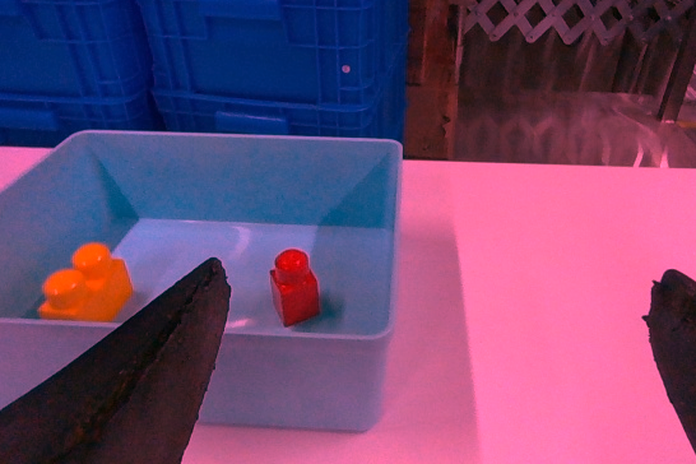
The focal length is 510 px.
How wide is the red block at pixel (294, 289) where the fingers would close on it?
0.034 meters

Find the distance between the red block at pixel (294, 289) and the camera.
0.392 meters

